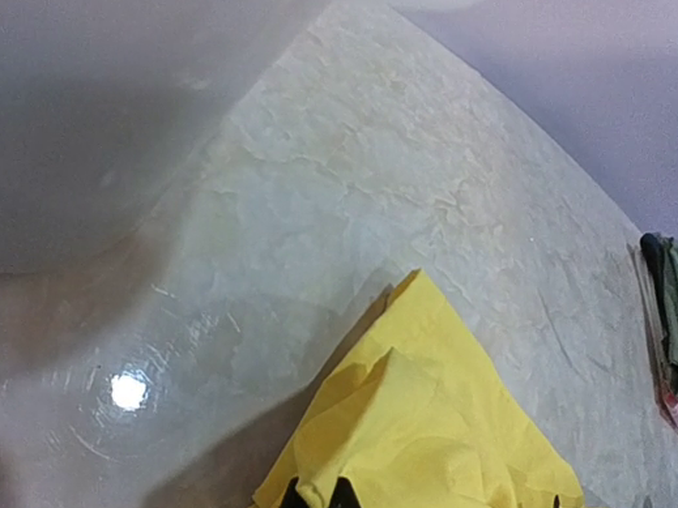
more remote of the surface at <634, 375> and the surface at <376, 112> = surface at <634, 375>
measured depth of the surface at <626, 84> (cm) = 44.2
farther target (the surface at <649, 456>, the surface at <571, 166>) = surface at <571, 166>
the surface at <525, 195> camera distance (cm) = 38.5
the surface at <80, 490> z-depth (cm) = 11.6
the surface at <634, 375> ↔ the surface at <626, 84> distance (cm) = 34.4
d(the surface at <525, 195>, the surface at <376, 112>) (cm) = 17.9
